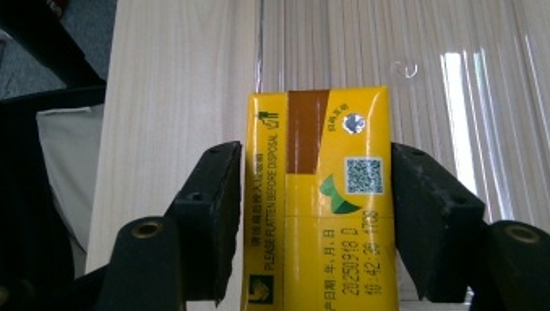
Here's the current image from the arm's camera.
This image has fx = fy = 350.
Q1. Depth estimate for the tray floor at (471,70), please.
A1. It's about 212 millimetres away.

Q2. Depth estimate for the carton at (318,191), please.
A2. It's about 74 millimetres away.

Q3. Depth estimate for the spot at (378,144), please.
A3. It's about 77 millimetres away.

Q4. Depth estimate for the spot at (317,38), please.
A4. It's about 231 millimetres away.

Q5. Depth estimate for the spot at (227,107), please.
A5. It's about 228 millimetres away.

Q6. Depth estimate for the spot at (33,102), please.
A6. It's about 474 millimetres away.

